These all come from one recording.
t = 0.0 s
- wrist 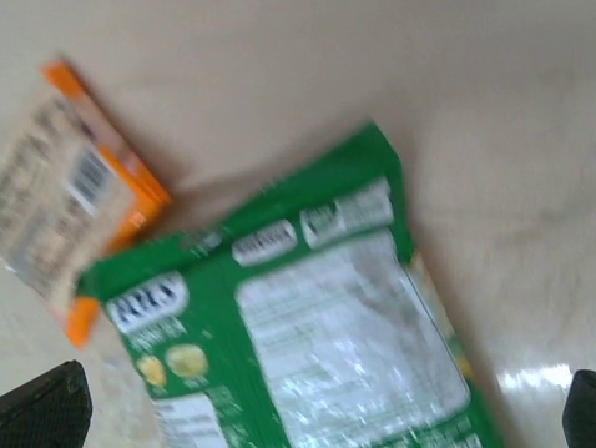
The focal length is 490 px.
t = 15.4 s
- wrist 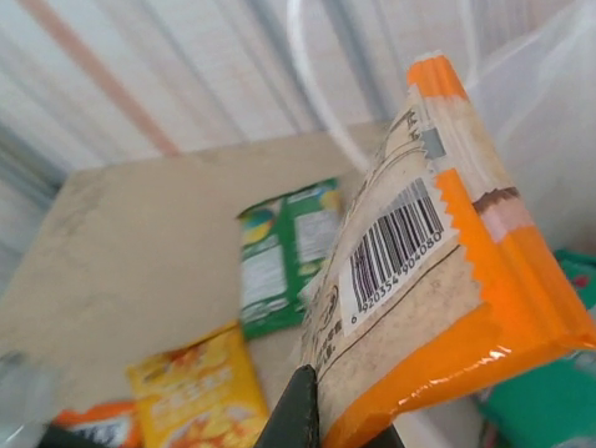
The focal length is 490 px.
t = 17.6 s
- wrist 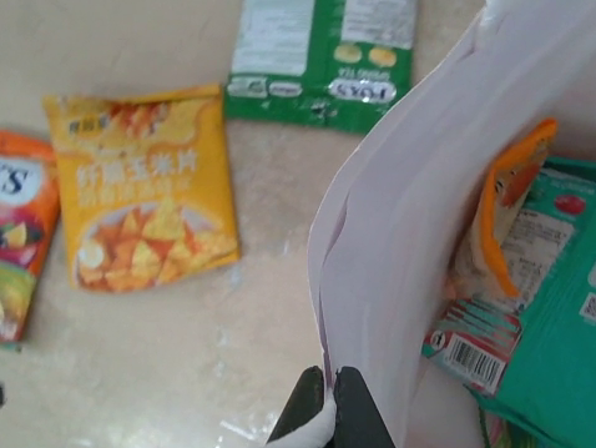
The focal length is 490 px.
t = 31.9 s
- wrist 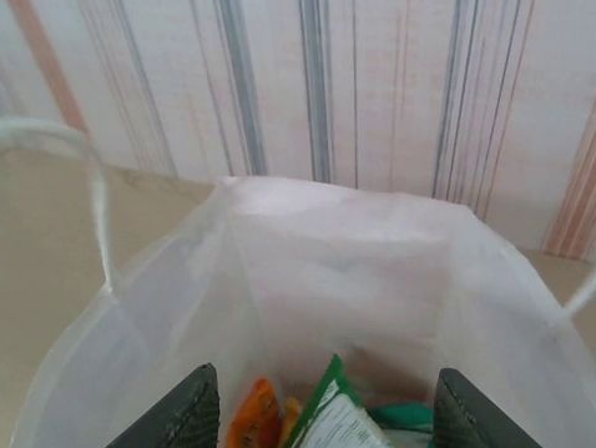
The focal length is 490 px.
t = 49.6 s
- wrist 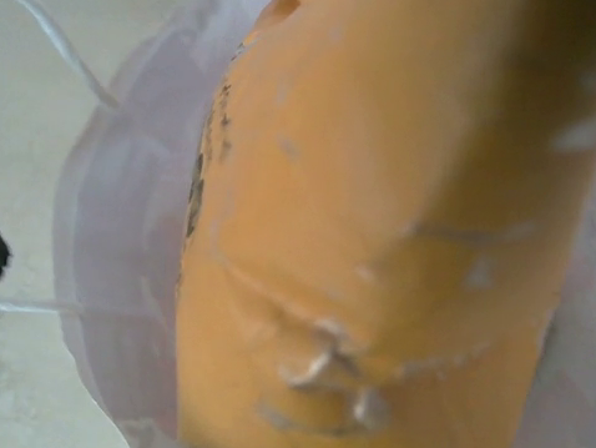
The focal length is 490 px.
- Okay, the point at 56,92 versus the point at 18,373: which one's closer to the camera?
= point at 18,373
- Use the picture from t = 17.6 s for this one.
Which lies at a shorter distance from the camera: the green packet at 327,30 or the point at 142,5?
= green packet at 327,30
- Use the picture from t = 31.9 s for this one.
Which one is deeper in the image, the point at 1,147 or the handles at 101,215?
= point at 1,147
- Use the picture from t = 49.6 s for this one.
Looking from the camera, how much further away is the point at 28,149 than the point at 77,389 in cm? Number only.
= 7.2
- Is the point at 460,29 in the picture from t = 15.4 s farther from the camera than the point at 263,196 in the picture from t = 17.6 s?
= yes
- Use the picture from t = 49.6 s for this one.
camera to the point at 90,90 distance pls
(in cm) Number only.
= 49.9
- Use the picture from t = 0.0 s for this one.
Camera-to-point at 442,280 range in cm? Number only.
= 15.6
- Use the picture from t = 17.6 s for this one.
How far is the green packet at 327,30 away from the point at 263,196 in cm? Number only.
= 12.3
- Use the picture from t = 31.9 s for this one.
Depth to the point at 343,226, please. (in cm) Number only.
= 22.6
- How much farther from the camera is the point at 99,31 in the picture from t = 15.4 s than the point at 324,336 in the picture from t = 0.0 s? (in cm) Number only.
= 46.7
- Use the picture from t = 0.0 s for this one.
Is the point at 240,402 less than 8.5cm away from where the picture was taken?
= no
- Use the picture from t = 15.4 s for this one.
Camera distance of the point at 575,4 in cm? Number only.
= 23.2
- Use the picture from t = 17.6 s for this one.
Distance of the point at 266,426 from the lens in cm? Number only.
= 33.8
